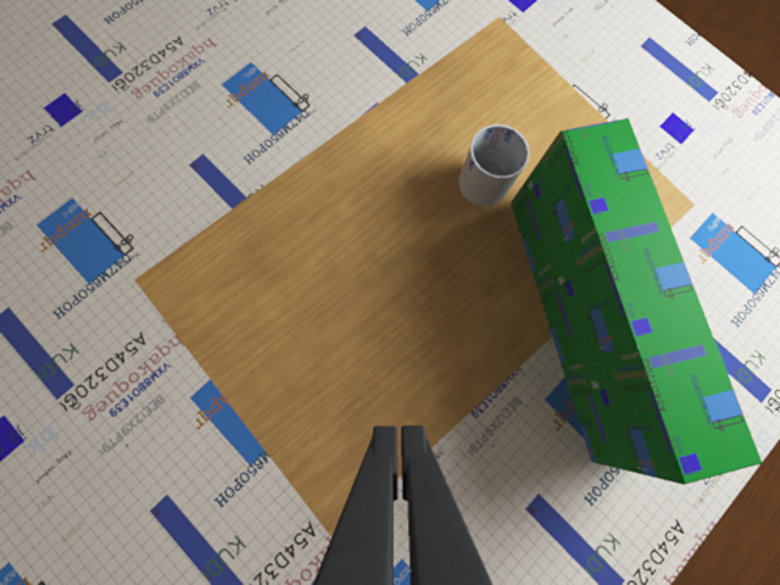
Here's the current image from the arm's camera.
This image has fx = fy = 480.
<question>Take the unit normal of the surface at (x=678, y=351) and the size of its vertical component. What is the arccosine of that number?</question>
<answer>0°</answer>
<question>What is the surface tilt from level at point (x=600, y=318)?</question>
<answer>90°</answer>
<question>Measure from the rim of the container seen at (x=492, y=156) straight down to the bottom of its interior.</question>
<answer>54 millimeters</answer>
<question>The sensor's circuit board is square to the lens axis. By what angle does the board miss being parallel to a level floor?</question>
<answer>14°</answer>
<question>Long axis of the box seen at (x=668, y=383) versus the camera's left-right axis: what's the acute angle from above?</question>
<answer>77°</answer>
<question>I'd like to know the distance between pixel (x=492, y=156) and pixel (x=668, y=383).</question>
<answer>241 millimeters</answer>
